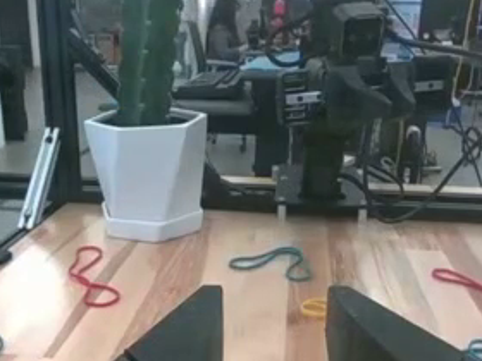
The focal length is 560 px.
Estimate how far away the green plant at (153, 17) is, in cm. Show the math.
Real size ~ 6.2 cm
Edge pixels: (123, 16), (178, 18)
Apparent size = sqrt((178 - 123)**2 + (18 - 16)**2) = 55 px
Distance from the camera = focal length * real size / apparent size = 560 * 6.2 / 55 = 63.1 cm
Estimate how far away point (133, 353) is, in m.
0.076
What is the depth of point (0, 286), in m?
0.548
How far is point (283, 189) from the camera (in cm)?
77.7
